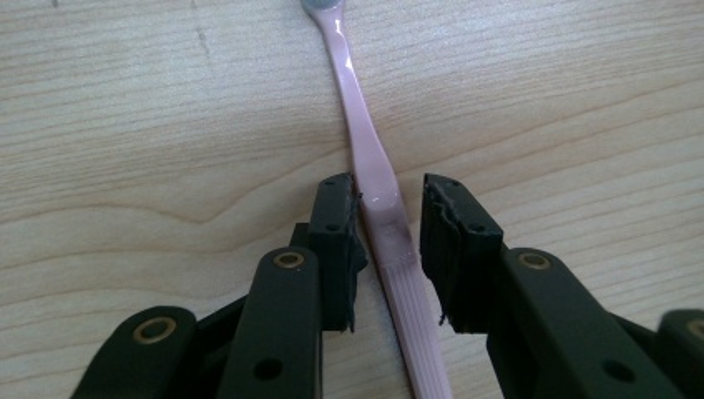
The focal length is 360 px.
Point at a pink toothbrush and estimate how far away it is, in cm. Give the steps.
Pixel: (374, 175)
Opposite edges: (361, 203), (401, 192)
Size in the image = sqrt((401 - 361)**2 + (203 - 192)**2) = 41 px
Actual size ~ 1.2 cm
Distance from the camera = focal length * actual size / size in the image = 360 * 1.2 / 41 = 10.5 cm
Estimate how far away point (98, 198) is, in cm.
10.4
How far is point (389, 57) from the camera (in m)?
0.105
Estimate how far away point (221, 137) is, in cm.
10.4
